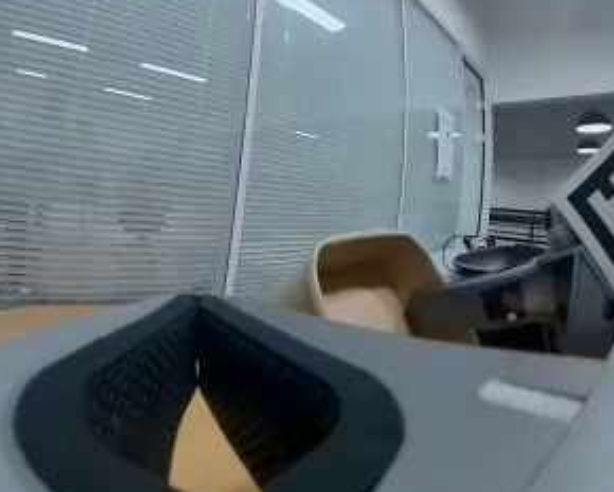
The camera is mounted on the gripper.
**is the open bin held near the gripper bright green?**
no, it's tan

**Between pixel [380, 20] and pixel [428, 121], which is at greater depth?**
Pixel [428, 121].

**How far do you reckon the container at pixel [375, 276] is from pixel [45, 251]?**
0.751 m.

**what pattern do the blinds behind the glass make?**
they make thin horizontal stripes.

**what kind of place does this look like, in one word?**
office

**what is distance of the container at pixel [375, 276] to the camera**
0.284 m.

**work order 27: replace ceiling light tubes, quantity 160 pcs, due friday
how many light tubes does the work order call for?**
160 pcs

